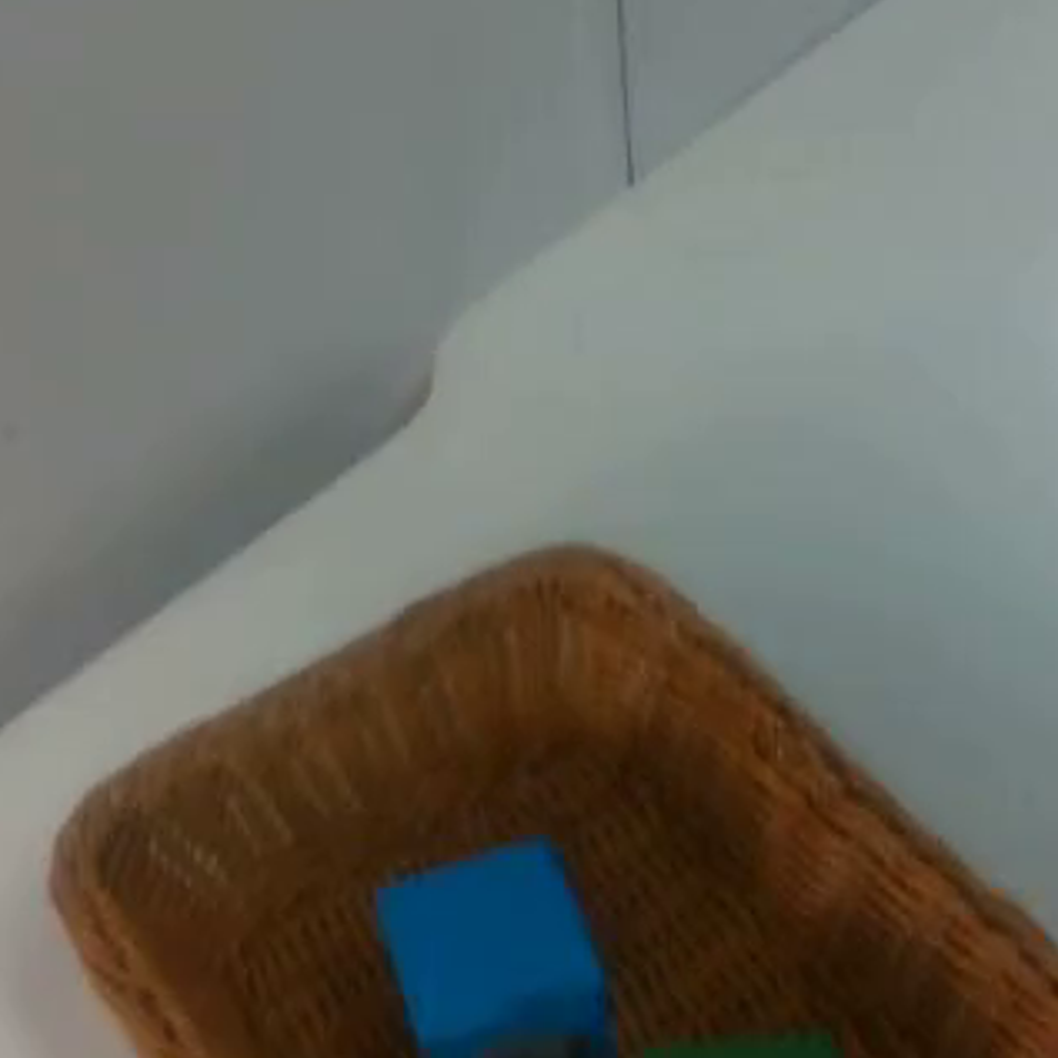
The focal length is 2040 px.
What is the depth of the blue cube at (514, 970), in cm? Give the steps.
Physical span: about 5.0 cm
Opposite edges: (406, 1004), (595, 946)
Apparent span = sqrt((595 - 406)^2 + (1004 - 946)^2) = 198 px
Depth = focal length * physical span / apparent span = 2040 * 5.0 / 198 = 51.5 cm
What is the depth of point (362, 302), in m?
0.744
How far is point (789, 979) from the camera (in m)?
0.581
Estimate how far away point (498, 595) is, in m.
0.611
